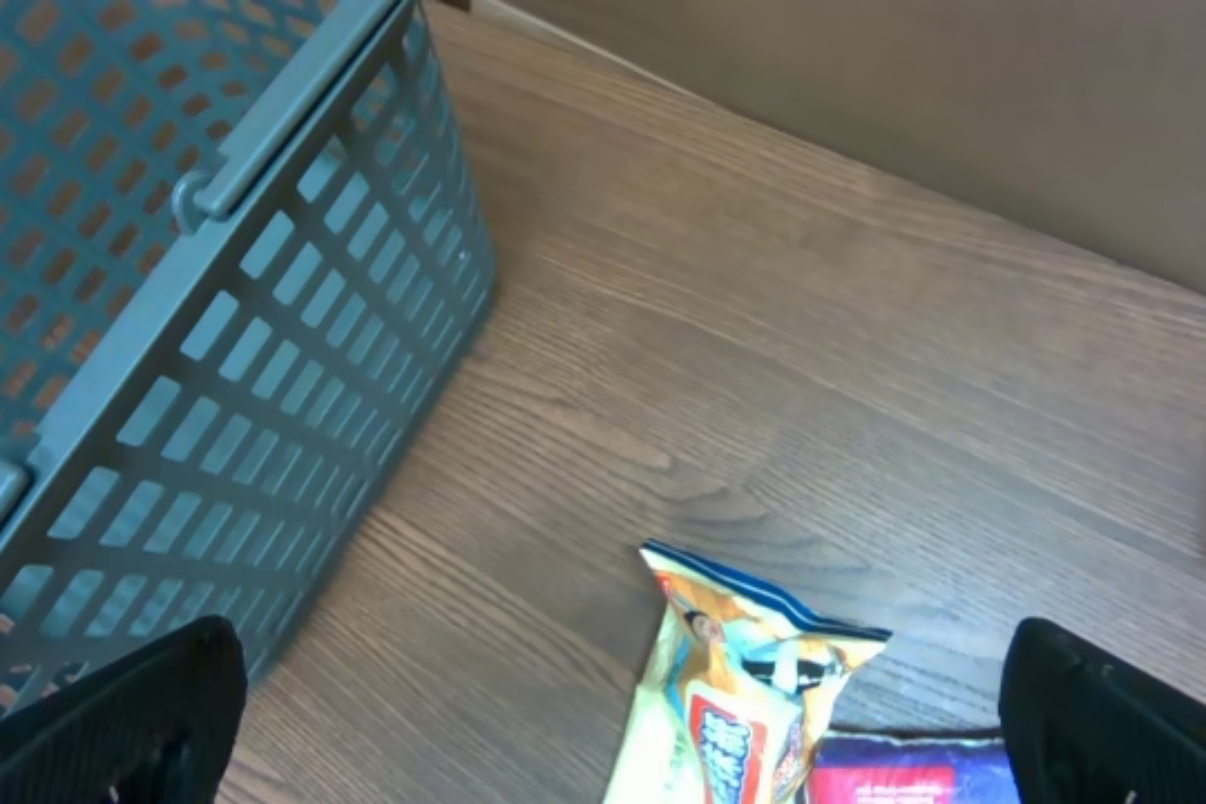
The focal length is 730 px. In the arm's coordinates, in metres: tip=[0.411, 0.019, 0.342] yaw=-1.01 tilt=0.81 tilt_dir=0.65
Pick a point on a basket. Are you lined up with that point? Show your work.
Basket: at (193, 257)
Going straight down, the gripper lands at: (661, 667)
Offset right in the image ≈ -0.137 m
Offset up in the image ≈ 0.117 m
Image right, in the arm's axes = (cos(yaw), sin(yaw)) = (cos(-1.01), sin(-1.01)) = (0.532, -0.847)
Image up, in the arm's axes = (-sin(yaw), cos(yaw)) = (0.847, 0.532)
Move = offset right × image right + offset up × image up = -0.137 × (0.532, -0.847) + 0.117 × (0.847, 0.532) = (0.026, 0.178) m
Goal = tip + move = (0.411, 0.019) + (0.026, 0.178) = (0.437, 0.197) m
Length of the move = √(0.026² + 0.178²) = 0.180 m
Lined up (within 0.02 m)? 0.180 ≥ 0.02, so no
